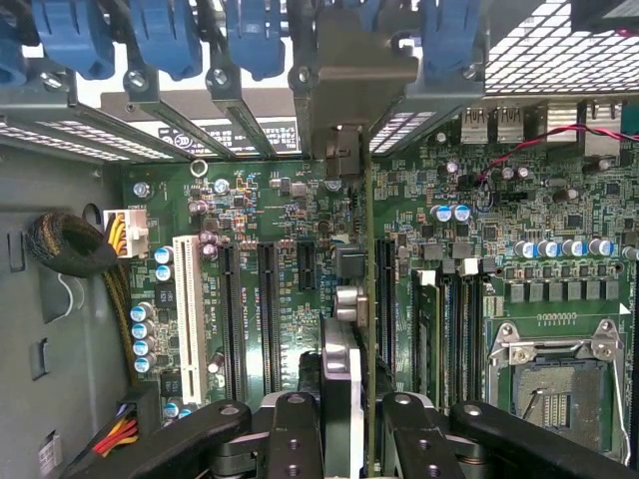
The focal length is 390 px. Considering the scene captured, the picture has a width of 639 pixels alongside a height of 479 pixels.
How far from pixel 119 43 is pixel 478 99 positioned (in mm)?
88

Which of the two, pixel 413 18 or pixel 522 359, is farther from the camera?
pixel 522 359

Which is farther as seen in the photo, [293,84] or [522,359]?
[522,359]

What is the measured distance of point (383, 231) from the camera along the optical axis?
0.21 metres

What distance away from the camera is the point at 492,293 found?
0.21 metres

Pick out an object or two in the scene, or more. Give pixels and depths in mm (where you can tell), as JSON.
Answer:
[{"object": "gpu", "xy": [369, 299]}, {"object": "processor socket", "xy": [548, 384], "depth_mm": 215}, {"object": "motherboard", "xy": [250, 210], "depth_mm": 206}]

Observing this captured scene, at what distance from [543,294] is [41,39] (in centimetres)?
23.2

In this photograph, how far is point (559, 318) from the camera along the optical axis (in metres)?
0.21

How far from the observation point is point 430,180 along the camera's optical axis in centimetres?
20.7

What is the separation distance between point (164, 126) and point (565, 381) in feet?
0.78

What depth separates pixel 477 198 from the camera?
208mm

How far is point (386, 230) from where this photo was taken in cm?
20.8

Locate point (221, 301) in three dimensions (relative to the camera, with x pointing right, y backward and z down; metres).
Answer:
(-0.051, -0.208, 0.031)

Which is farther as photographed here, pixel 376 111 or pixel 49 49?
pixel 376 111

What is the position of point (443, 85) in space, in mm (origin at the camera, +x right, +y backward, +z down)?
(31, -96, -39)

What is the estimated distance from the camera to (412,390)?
0.700 feet

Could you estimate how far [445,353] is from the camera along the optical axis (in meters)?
0.21

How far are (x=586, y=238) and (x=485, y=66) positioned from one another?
15.8 cm
